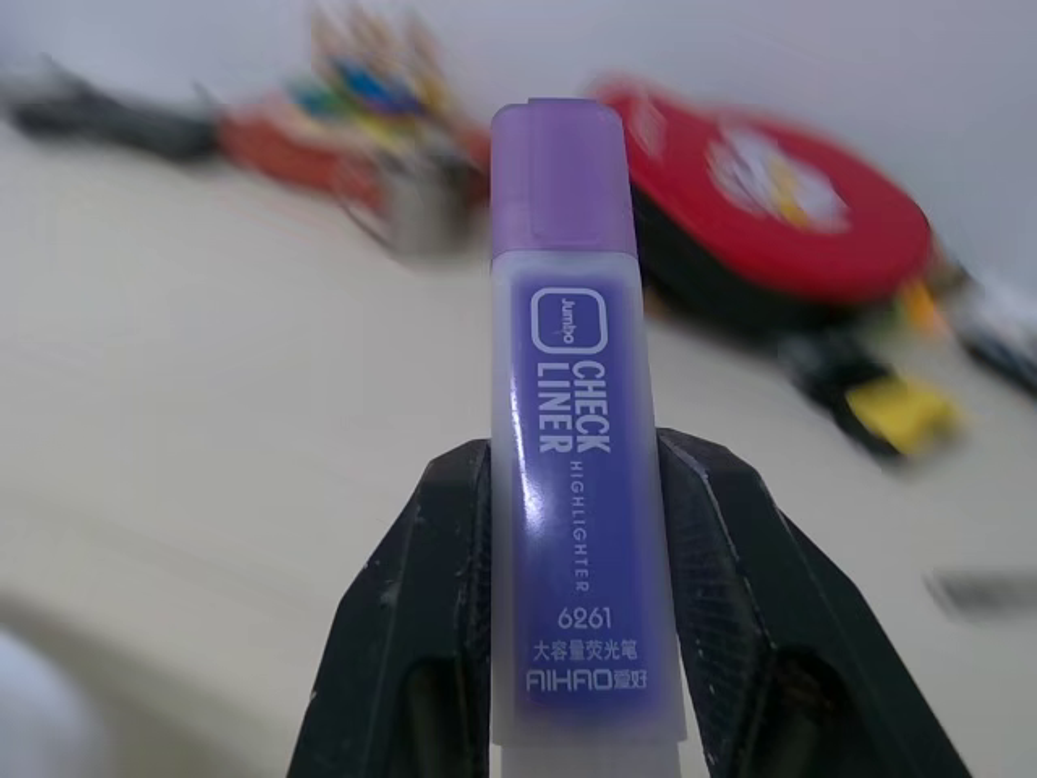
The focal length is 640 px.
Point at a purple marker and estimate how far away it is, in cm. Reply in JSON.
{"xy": [585, 636], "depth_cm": 8.1}
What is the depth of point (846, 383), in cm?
41.8
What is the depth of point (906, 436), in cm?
37.7
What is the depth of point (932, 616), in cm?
29.2
